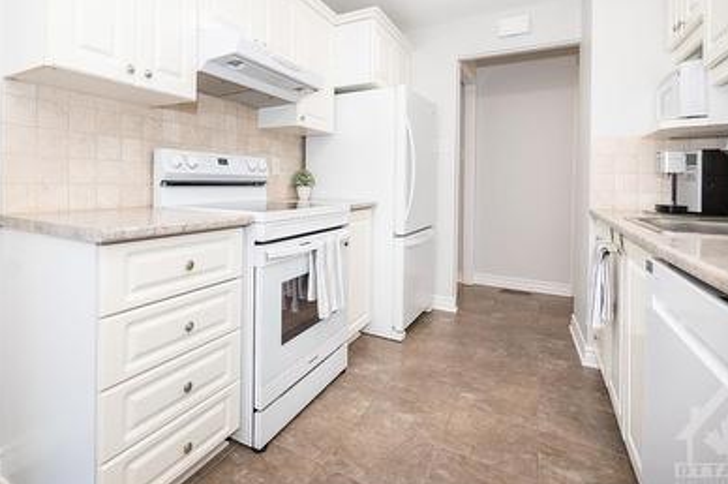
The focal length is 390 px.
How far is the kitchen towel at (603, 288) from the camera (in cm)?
167.2
